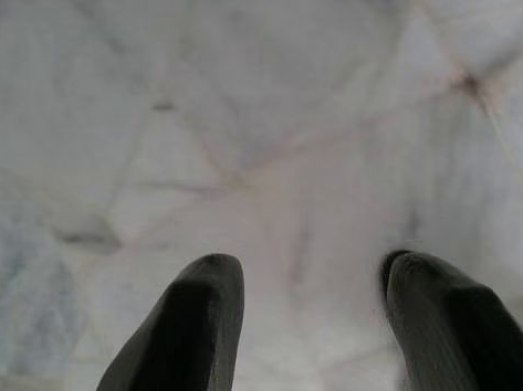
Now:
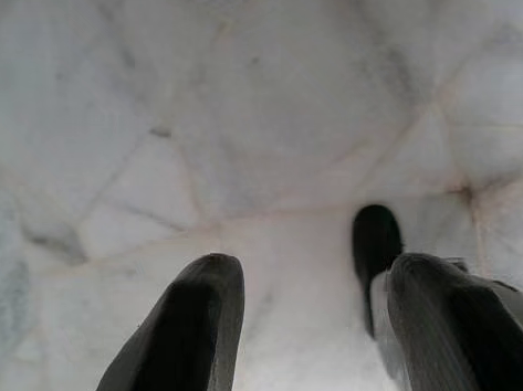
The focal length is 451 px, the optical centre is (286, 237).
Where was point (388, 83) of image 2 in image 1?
[368, 0]
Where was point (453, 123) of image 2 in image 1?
[440, 21]
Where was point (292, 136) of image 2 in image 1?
[289, 75]
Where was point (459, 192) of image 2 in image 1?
[463, 85]
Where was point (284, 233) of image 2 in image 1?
[303, 169]
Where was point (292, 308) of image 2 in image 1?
[328, 239]
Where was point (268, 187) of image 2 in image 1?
[277, 129]
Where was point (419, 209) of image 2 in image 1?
[428, 111]
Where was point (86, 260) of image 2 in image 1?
[121, 245]
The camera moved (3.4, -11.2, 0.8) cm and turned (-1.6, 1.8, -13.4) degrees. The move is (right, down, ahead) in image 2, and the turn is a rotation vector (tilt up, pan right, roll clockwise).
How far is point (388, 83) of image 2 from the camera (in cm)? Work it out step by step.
Same point in image 1: (368, 0)
Lens distortion: small
With the camera's turn undone = (368, 0) rotated by (1.6, -1.8, 13.4) degrees = (409, 10)
Parallax in y = 10 - 83 = -73 px
Pixels from centre = 10 - 237 = -227 px
Depth = (focal length × move down - pixels from centre × move ahead) / parallax = (451 × (-11.2) - (-227) × 0.8) / (-73) = (-5051.2 - (-181.6)) / (-73) = -4869.6 / (-73) = 66.7 cm
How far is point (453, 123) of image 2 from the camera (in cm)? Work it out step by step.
Same point in image 1: (440, 21)
Lens distortion: small
With the camera's turn undone = (440, 21) rotated by (1.6, -1.8, 13.4) degrees = (473, 48)
Parallax in y = 48 - 123 = -75 px
Pixels from centre = 48 - 237 = -189 px
Depth = (focal length × move down - pixels from centre × move ahead) / parallax = (451 × (-11.2) - (-189) × 0.8) / (-75) = (-5051.2 - (-151.2)) / (-75) = -4900 / (-75) = 65.3 cm
